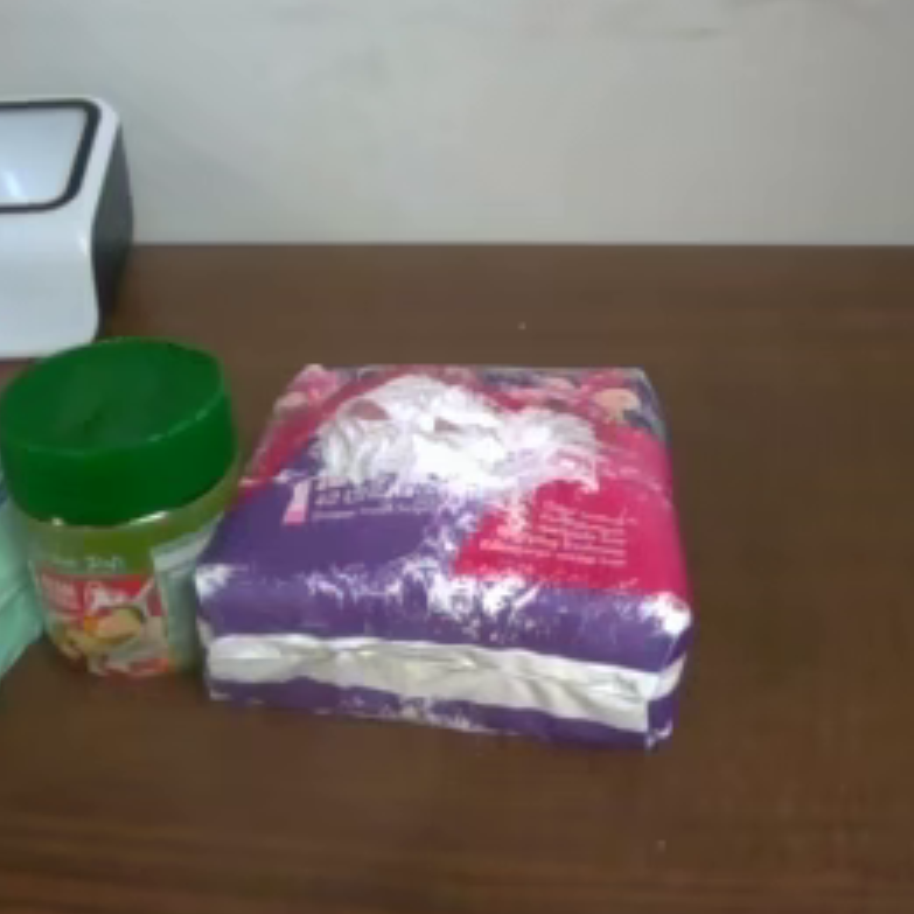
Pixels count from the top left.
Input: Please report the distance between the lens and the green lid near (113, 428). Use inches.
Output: 12 inches
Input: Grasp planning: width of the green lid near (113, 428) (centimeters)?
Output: 6 centimeters
